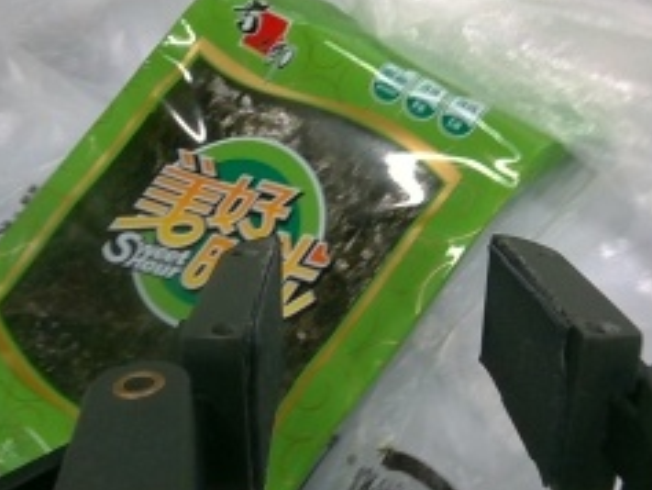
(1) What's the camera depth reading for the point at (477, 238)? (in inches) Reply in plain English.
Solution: That's 5.0 inches.
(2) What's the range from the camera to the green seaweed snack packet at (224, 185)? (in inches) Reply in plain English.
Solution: Maybe 6.0 inches.
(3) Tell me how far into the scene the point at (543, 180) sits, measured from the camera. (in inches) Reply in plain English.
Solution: Somewhere near 5.6 inches.
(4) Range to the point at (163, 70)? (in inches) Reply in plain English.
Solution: Approximately 6.6 inches.
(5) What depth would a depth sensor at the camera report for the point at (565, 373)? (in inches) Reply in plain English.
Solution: I'd estimate 2.7 inches.
